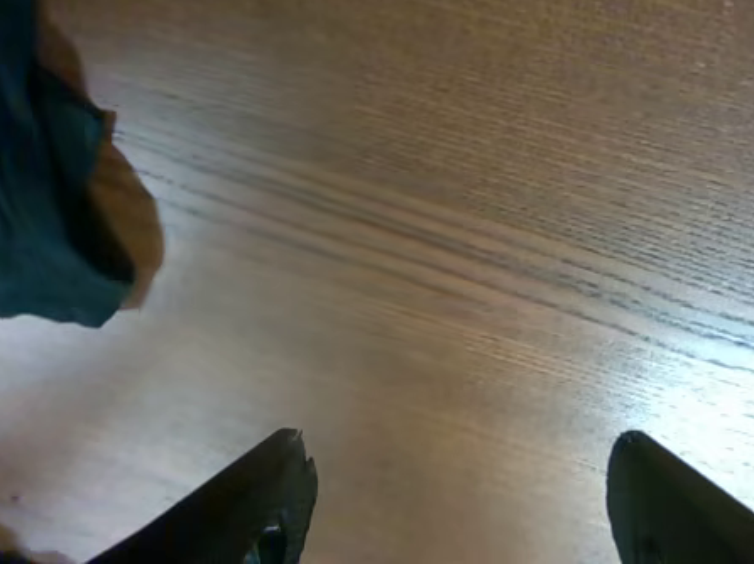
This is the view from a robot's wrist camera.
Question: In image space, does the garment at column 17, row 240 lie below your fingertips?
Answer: No.

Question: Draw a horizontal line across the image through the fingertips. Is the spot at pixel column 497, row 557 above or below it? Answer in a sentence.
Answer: The spot at pixel column 497, row 557 appears below the fingertips in the image.

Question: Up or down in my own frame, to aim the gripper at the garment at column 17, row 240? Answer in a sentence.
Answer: In the tool frame, pointing straight at the garment at column 17, row 240 requires the gripper to move down.

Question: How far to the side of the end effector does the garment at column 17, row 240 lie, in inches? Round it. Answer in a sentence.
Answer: The sideways correction needed to align the end effector with the garment at column 17, row 240 is 8 inches left.

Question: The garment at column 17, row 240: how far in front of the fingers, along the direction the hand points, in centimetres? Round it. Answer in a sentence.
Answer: Ignoring sideways offset, the garment at column 17, row 240 is ahead of the fingertips along the gripper's axis by 16 centimetres.

